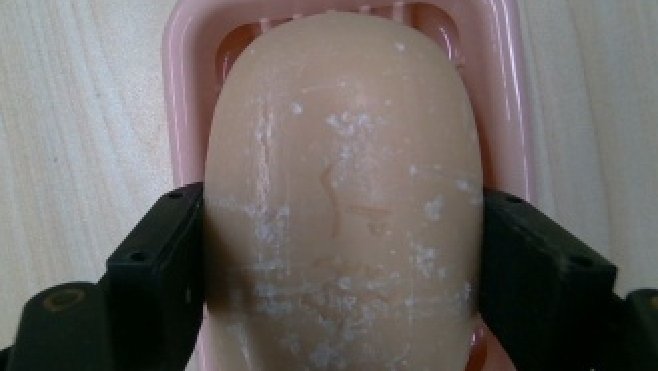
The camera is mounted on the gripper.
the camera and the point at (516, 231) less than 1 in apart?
No.
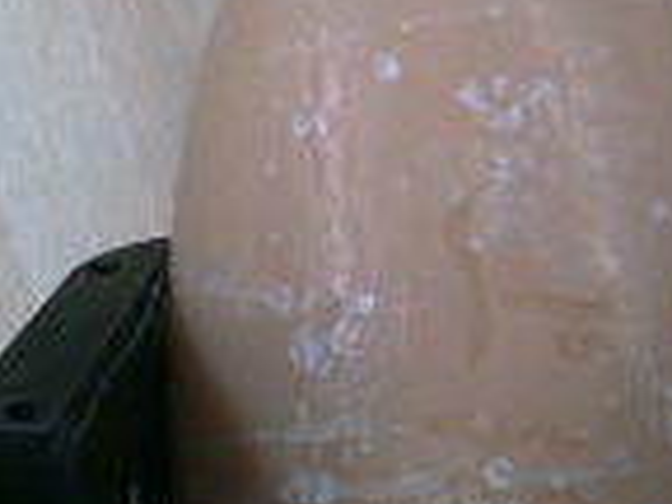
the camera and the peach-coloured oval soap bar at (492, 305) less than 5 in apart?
Yes.
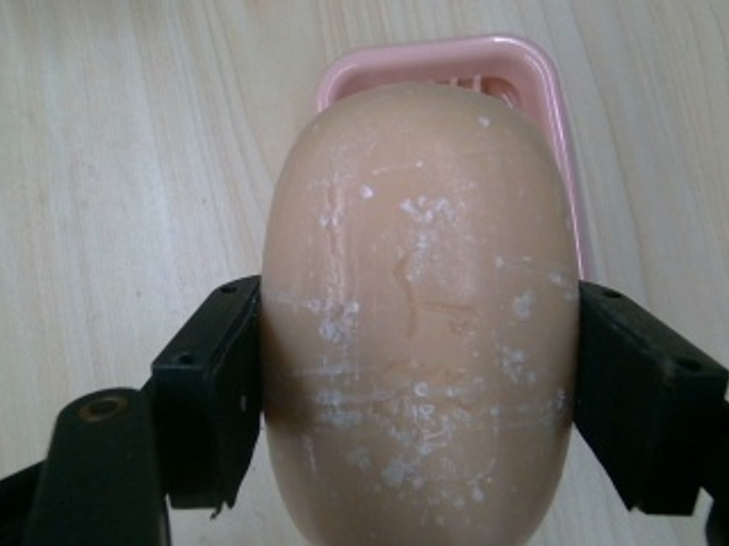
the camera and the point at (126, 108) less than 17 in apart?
Yes.
